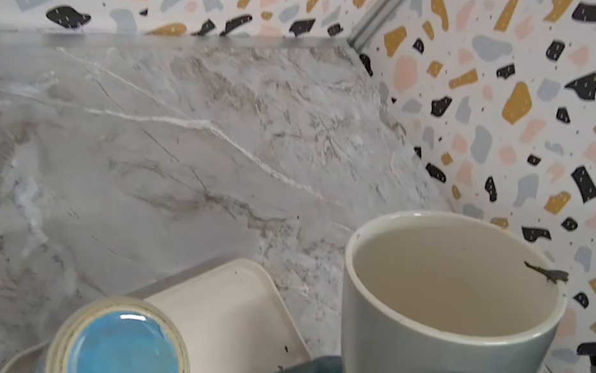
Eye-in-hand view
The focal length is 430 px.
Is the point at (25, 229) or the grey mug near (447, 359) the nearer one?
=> The grey mug near (447, 359)
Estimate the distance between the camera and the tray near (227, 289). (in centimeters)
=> 43.6 cm
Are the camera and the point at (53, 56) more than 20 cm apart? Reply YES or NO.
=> YES
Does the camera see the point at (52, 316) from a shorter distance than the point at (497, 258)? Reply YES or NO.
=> NO
